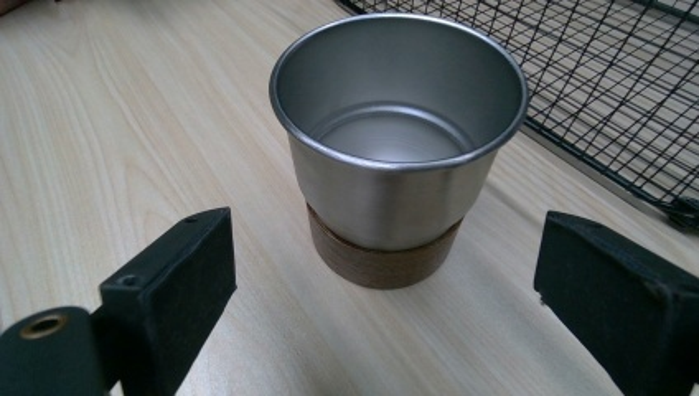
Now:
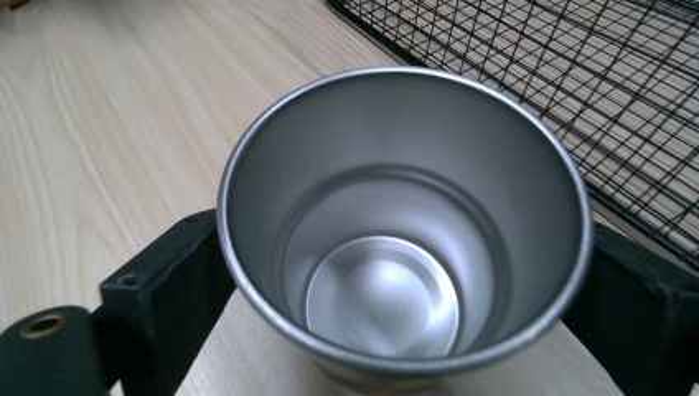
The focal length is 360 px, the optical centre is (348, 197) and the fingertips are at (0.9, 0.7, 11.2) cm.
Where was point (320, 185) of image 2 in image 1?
[334, 115]
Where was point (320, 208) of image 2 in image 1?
[334, 132]
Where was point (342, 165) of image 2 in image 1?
[352, 100]
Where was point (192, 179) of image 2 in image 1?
[221, 133]
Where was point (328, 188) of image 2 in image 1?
[342, 120]
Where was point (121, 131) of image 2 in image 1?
[158, 96]
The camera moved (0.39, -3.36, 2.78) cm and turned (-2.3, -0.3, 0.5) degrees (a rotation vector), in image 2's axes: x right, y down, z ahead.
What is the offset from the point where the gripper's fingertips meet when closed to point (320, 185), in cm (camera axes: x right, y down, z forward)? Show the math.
In image 1: (334, 115)
Lens distortion: small
Without the rotation = (334, 115) rotated by (2.3, 0.3, -0.5) degrees = (335, 100)
Parallax in y = 100 - 185 = -85 px
Pixels from centre = 100 - 197 = -97 px
Depth = (focal length · move down - pixels from centre · move ahead) / parallax = (360 · (-3.36) - (-97) · 2.78) / (-85) = (-1209.6 - (-269.66)) / (-85) = -939.94 / (-85) = 11.1 cm
Right of the camera = (x - centre x) · depth / focal length = (320 - 348) · 11.1 / 360 = -0.9 cm
Down from the camera = (y - centre y) · depth / focal length = (185 - 197) · 11.1 / 360 = -0.4 cm
Offset = (right, down, depth) - fingertips = (-0.9, -0.4, 11.1) - (0.9, 0.7, 11.2) = (-1.8, -1.1, -0.1) cm
Would the fingertips close on that exact spot? maybe
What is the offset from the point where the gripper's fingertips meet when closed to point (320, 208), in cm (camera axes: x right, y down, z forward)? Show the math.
In image 1: (334, 132)
Lens distortion: small
Without the rotation = (334, 132) rotated by (2.3, 0.3, -0.5) degrees = (335, 117)
Parallax in y = 117 - 208 = -91 px
Pixels from centre = 117 - 197 = -80 px
Depth = (focal length · move down - pixels from centre · move ahead) / parallax = (360 · (-3.36) - (-80) · 2.78) / (-91) = (-1209.6 - (-222.4)) / (-91) = -987.2 / (-91) = 10.8 cm
Right of the camera = (x - centre x) · depth / focal length = (320 - 348) · 10.8 / 360 = -0.8 cm
Down from the camera = (y - centre y) · depth / focal length = (208 - 197) · 10.8 / 360 = 0.3 cm
Offset = (right, down, depth) - fingertips = (-0.8, 0.3, 10.8) - (0.9, 0.7, 11.2) = (-1.7, -0.4, -0.4) cm
Would the fingertips close on that exact spot? yes
